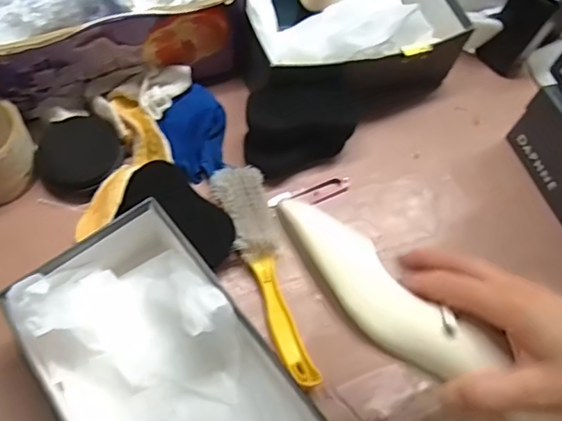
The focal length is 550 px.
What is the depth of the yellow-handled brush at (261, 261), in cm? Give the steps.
Opposite edges: (235, 167), (303, 388)
Real size parallel to the image plane: about 23.1 cm
Size in the image = sqrt((303 - 235)^2 + (388 - 167)^2) = 231 px
Depth = focal length * real size / size in the image = 550 * 23.1 / 231 = 55.0 cm
